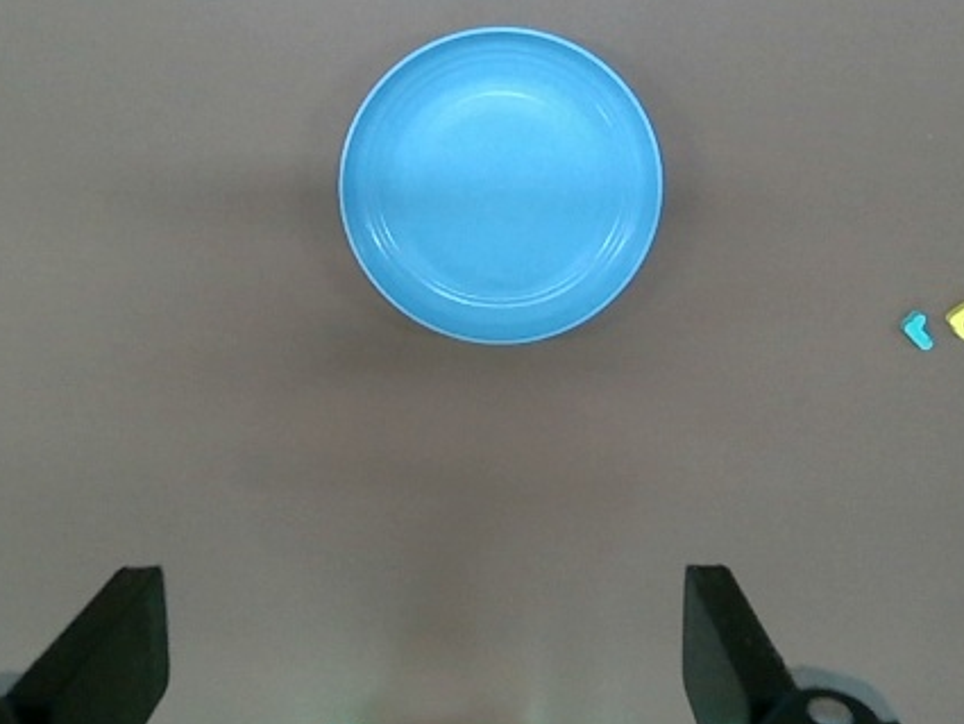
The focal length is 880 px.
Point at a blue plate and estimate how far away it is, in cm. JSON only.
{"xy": [500, 164], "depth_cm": 55.3}
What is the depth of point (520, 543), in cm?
63.3
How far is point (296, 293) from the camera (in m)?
0.581
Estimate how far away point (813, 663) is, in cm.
66.4
